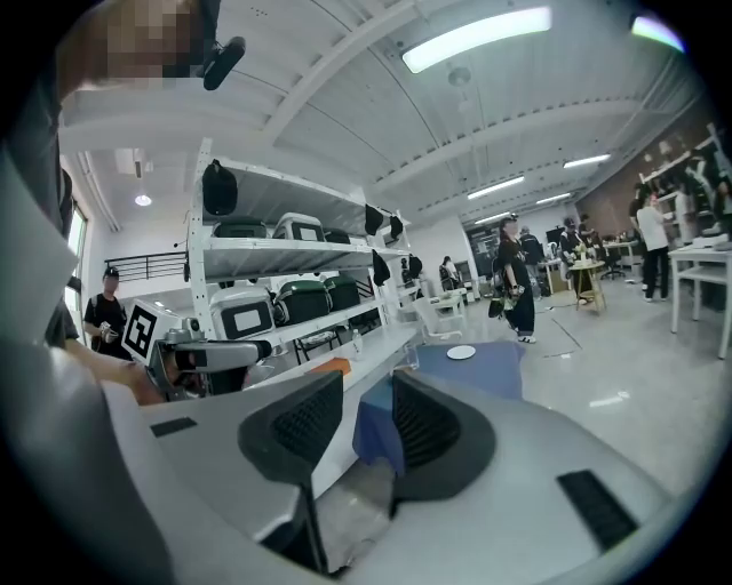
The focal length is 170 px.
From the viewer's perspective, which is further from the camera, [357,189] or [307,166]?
[357,189]

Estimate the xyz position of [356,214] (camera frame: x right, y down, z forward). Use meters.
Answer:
(-0.110, -0.719, 1.594)

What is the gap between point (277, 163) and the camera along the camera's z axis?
1.569 meters

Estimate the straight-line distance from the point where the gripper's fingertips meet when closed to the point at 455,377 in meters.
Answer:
0.760

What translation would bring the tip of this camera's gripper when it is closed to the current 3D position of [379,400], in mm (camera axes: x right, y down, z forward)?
(56, 424, 546)

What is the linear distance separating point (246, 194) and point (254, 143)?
3.040 feet

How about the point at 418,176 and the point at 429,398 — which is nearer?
the point at 429,398

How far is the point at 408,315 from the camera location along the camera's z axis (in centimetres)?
246.8

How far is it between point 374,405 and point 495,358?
606mm

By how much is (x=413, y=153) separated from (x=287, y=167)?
1791 millimetres

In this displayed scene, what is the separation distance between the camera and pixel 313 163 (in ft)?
6.057

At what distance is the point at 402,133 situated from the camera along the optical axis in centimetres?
171.2

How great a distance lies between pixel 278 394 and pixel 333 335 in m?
1.920

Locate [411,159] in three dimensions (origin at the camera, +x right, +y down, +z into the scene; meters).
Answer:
(0.678, -2.007, 2.273)

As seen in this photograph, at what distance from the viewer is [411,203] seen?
3.844 m

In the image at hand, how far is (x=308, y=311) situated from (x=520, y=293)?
7.624ft

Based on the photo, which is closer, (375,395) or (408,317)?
(375,395)

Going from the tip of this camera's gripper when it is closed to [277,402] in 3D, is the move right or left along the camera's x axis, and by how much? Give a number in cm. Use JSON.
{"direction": "left", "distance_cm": 2.8}

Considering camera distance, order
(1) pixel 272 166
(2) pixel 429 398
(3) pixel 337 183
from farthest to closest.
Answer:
1. (3) pixel 337 183
2. (1) pixel 272 166
3. (2) pixel 429 398

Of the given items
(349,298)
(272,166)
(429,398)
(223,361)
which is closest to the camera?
(429,398)

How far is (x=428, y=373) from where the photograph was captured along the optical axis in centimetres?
76.9

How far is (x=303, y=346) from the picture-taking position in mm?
1611

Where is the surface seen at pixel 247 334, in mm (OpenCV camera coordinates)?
(-566, 218, 702)

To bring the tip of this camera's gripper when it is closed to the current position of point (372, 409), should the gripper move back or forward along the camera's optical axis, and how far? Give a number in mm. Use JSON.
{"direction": "forward", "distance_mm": 520}

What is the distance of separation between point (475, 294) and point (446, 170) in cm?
374.3

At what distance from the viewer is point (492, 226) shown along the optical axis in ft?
15.209

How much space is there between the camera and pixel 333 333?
190.4 centimetres
